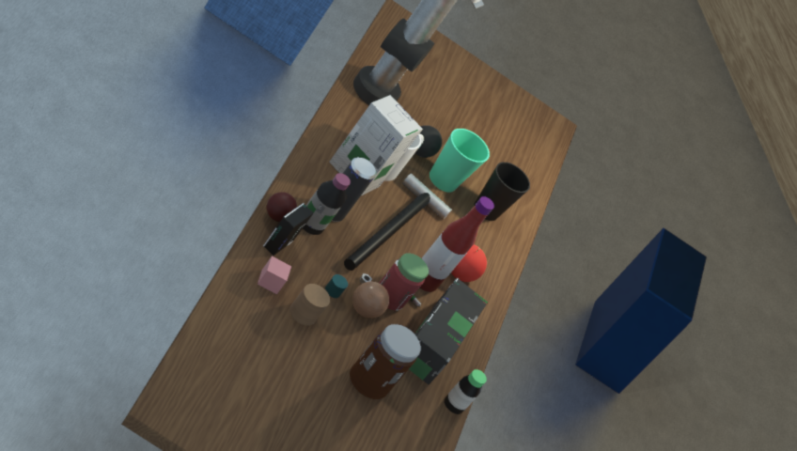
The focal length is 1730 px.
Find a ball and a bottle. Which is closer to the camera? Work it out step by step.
Ball: pixel (429, 142), depth ≈ 352.4 cm
Bottle: pixel (465, 392), depth ≈ 307.8 cm
Comparison: 307.8 < 352.4
Answer: bottle
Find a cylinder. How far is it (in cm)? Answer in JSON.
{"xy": [336, 286], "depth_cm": 313.2}
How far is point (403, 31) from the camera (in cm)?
350.8
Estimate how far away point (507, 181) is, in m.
3.550
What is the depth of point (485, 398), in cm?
441.7
